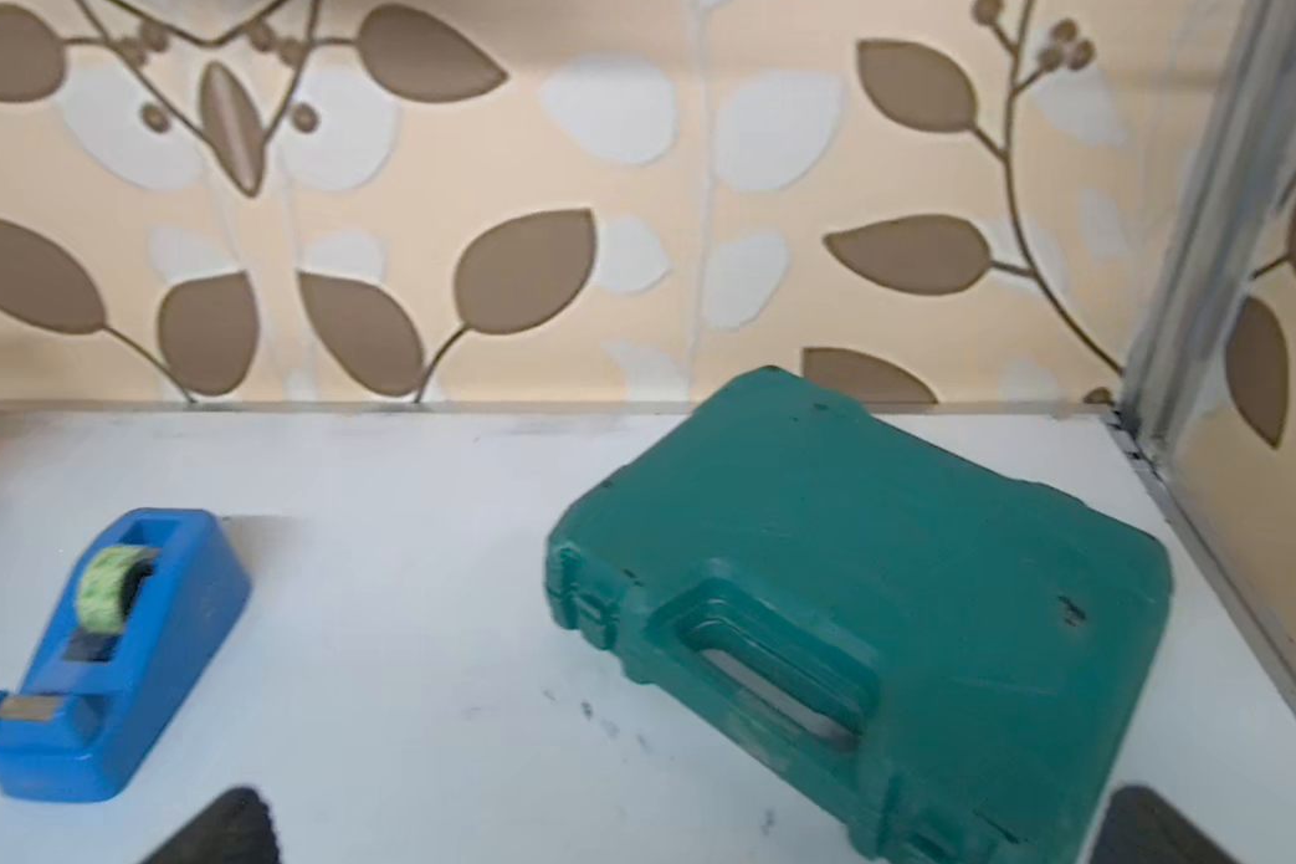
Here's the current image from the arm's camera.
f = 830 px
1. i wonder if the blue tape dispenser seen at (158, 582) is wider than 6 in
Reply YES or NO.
NO
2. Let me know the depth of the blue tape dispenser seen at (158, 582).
38.1 cm
